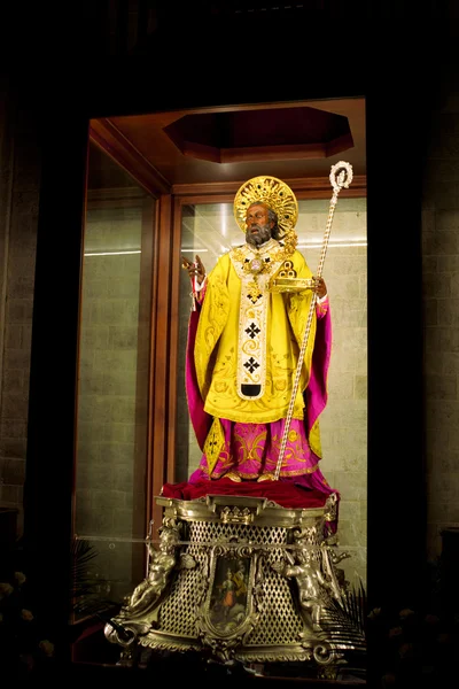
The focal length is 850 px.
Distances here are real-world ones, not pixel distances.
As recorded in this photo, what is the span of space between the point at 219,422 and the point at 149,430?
2.75 ft

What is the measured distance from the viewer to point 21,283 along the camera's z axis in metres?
4.16

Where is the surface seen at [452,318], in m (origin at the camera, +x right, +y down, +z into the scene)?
(0.95, -0.11, 3.61)

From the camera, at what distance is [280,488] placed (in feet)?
13.4

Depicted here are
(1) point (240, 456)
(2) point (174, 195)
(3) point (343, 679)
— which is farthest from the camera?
(2) point (174, 195)

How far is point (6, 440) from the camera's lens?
13.5 feet

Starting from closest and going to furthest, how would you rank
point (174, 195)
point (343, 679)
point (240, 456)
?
point (343, 679), point (240, 456), point (174, 195)

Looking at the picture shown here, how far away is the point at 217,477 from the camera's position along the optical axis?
4379 millimetres

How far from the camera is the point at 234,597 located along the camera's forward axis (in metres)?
3.79

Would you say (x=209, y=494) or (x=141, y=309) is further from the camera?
(x=141, y=309)

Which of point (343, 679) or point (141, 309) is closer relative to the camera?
point (343, 679)

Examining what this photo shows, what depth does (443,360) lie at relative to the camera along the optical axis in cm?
360

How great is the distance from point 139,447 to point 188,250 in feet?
4.20

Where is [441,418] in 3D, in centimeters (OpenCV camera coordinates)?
(89, 31, 357)

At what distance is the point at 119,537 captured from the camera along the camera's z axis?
453 cm

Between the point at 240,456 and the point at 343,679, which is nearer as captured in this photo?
the point at 343,679

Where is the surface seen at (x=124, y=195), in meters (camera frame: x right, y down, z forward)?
(-0.60, -0.85, 4.88)

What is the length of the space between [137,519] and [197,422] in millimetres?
718

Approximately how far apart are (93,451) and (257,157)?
1.95 m

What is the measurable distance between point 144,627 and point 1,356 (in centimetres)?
145

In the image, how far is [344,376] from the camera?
5109 mm

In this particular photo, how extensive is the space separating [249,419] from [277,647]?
3.82 ft

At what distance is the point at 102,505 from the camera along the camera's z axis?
4.44m
